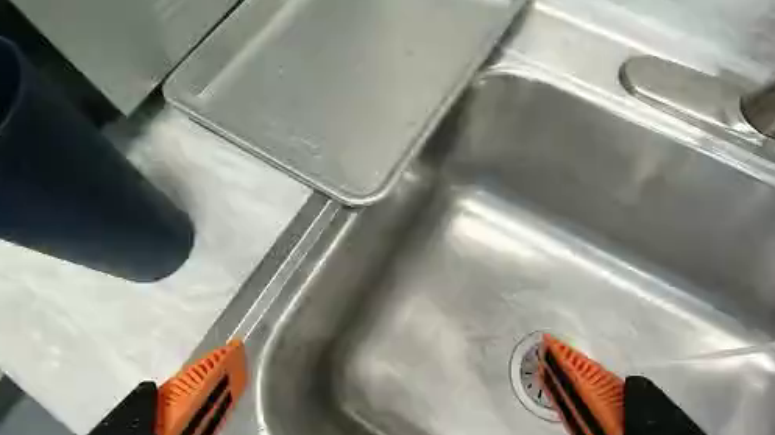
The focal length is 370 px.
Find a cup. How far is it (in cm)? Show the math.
Pixel: (50, 176)
Endpoints: (8, 240), (60, 92)
Apparent span = √((60 − 8)² + (240 − 92)²) = 157 px
Real span ≈ 8.1 cm
Depth = focal length × real span / apparent span = 370 × 8.1 / 157 = 19.1 cm
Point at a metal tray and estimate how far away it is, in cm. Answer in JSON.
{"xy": [362, 45], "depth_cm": 37.9}
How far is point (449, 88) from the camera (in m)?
0.35
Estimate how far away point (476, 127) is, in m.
0.41
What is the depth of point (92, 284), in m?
0.30
